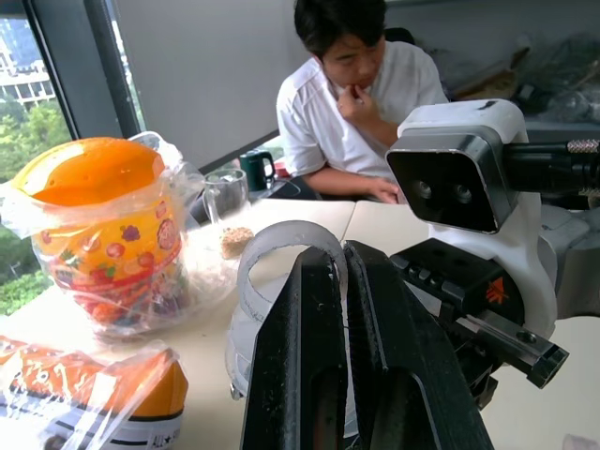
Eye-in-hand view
the person @ (356, 93) to the point at (52, 266) straight line - 74 centimeters.
the person @ (356, 93) depth (from camera) - 90 centimeters.
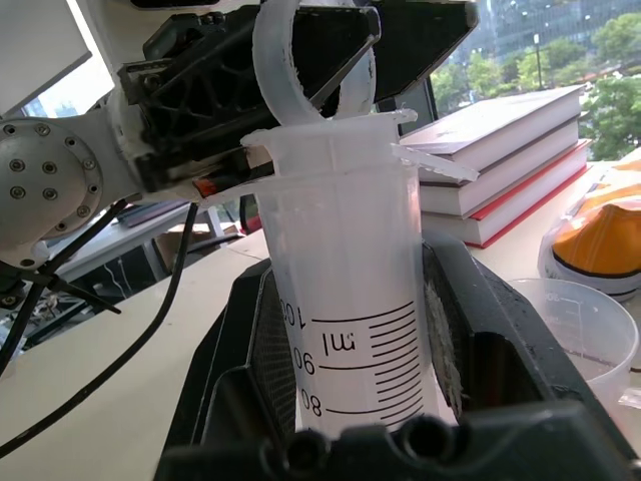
the point at (280, 284) to the point at (547, 451) straight line - 5 centimeters.
the point at (165, 169) depth (from camera) - 10 centimeters.
